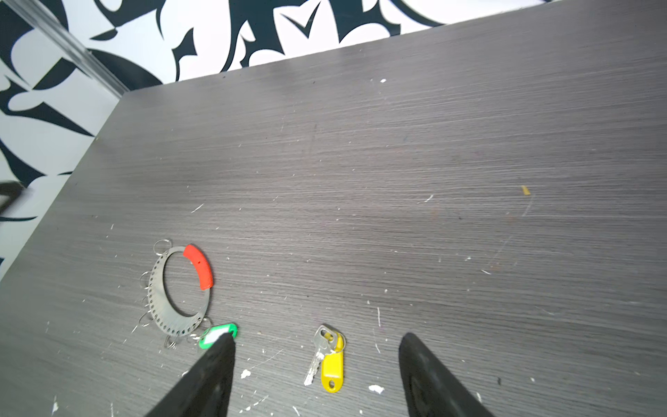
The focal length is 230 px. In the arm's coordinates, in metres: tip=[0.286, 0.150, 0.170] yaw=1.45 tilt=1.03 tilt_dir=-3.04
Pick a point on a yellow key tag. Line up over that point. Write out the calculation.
Yellow key tag: pixel (332, 364)
Where the gripper would land: (371, 349)
Offset right in the picture: about -0.038 m
Offset up in the picture: about -0.012 m
Picture right, in the arm's axes = (cos(yaw), sin(yaw)) = (cos(1.45), sin(1.45)) = (0.121, 0.993)
Picture up, in the arm's axes = (-sin(yaw), cos(yaw)) = (-0.993, 0.121)
Move = offset right * picture right + offset up * picture up = -0.038 * (0.121, 0.993) + (-0.012) * (-0.993, 0.121) = (0.007, -0.039) m
Target = tip + move = (0.286, 0.150) + (0.007, -0.039) = (0.293, 0.111) m
Distance to move = sqrt(0.007^2 + (-0.039)^2) = 0.040 m
Already lined up (within 0.02 m)? 0.040 >= 0.02, so no
